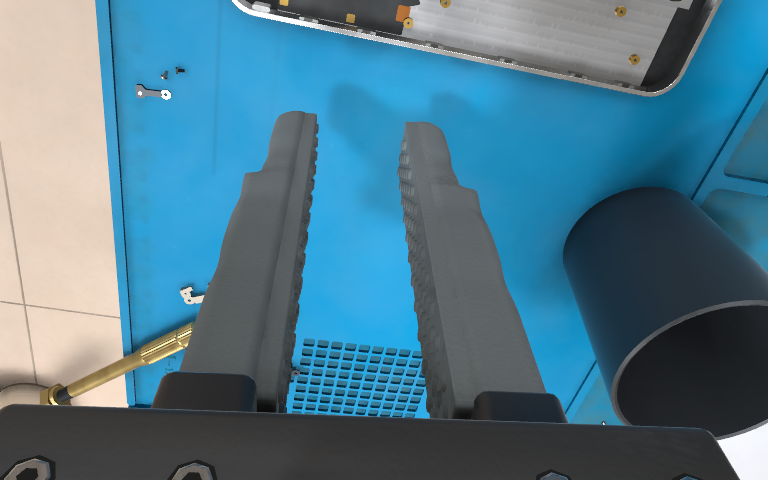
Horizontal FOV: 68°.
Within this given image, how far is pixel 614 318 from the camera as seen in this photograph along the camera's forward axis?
19.2 cm

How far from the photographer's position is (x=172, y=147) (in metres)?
0.212

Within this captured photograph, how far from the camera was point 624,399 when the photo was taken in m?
0.209

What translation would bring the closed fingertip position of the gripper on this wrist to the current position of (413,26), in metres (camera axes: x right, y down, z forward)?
(0.017, -0.043, 0.024)

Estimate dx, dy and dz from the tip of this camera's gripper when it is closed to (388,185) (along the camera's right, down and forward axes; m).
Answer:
(0.009, 0.006, 0.060)

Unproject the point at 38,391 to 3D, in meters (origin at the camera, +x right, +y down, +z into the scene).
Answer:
(-0.728, 0.319, 1.198)

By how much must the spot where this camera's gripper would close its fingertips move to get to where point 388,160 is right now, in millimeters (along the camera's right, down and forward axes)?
(9, -3, 54)

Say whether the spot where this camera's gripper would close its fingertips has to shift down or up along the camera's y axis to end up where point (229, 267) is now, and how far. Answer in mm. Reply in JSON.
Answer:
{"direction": "down", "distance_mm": 33}

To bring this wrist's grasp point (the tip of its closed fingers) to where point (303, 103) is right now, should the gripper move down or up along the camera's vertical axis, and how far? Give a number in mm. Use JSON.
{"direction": "up", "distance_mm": 21}

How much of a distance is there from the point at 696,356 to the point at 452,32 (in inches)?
6.28

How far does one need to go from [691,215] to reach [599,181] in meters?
0.036

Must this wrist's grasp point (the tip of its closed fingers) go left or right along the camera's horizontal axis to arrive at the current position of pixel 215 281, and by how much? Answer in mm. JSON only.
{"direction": "left", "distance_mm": 21}

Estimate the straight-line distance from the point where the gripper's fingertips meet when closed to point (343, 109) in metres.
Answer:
0.046

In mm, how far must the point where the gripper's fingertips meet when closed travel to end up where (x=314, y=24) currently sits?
47

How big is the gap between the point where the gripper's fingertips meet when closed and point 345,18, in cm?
5.0

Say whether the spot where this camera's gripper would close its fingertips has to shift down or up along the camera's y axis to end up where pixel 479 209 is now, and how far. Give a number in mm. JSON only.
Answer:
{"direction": "down", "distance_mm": 21}

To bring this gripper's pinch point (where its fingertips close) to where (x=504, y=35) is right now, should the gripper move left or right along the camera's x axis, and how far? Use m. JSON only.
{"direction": "right", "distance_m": 0.048}

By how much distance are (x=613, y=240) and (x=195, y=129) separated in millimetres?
161

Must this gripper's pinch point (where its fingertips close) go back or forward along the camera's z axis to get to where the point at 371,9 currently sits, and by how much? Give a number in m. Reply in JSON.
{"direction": "forward", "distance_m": 0.021}

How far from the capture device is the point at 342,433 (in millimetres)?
62
